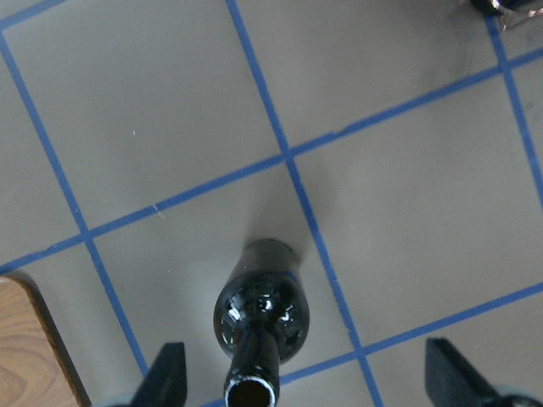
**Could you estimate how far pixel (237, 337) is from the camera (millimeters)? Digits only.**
273

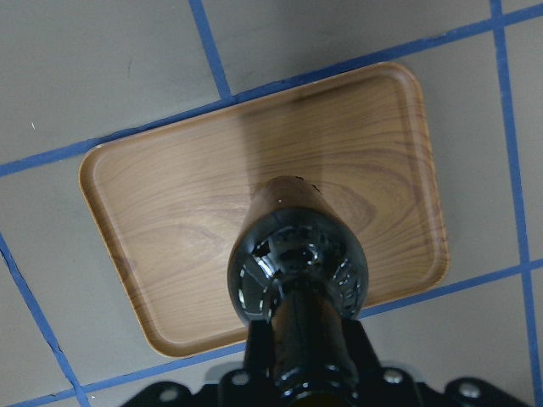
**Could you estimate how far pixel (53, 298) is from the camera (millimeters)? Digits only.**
386

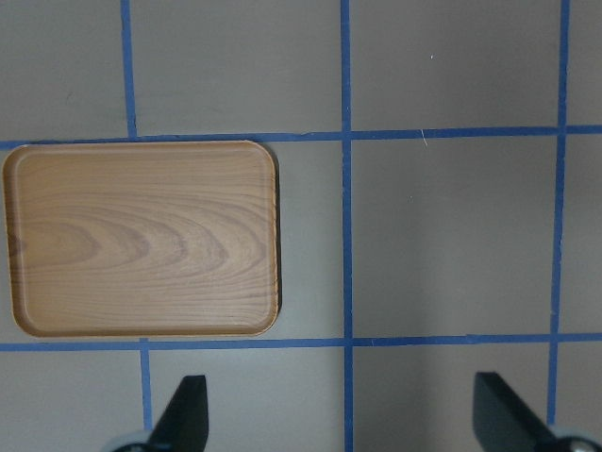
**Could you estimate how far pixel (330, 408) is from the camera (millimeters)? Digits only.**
525

